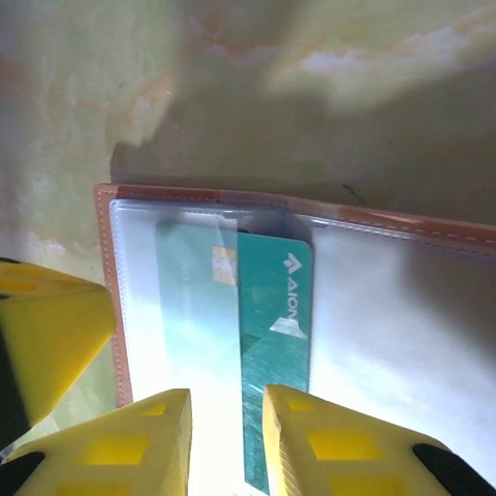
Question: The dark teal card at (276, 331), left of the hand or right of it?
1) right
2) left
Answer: 1) right

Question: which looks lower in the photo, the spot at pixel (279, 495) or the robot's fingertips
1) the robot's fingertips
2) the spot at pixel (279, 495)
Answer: 2) the spot at pixel (279, 495)

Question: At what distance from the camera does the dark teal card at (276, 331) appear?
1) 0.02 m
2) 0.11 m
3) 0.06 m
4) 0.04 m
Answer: 2) 0.11 m

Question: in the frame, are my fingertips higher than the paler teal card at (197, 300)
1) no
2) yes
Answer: 1) no

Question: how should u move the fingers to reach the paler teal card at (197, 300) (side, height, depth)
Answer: Left: 0.01 m, up: 0.00 m and forward: 0.04 m.

